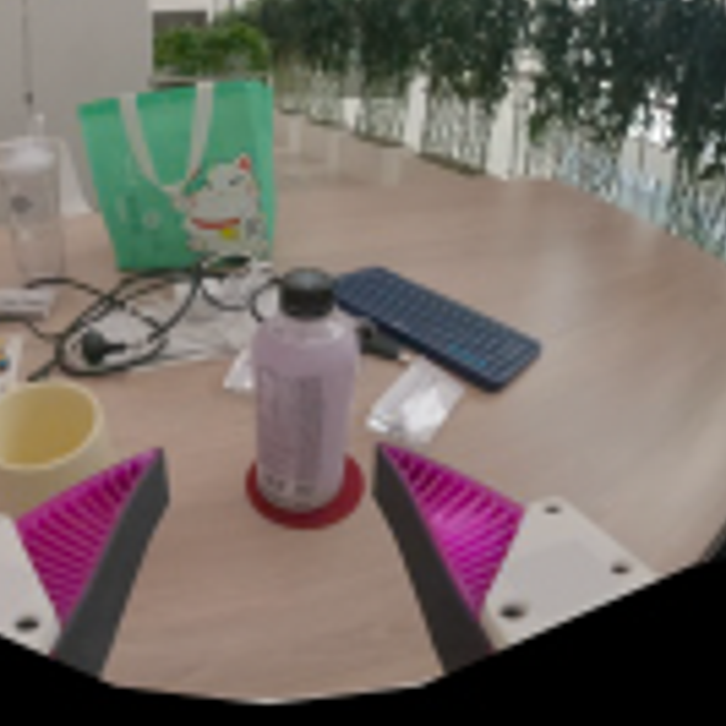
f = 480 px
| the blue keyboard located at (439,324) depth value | 22 inches |
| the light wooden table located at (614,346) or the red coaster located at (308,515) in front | the red coaster |
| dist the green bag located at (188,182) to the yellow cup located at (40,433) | 16 inches |
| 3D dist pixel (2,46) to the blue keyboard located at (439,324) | 115 inches |
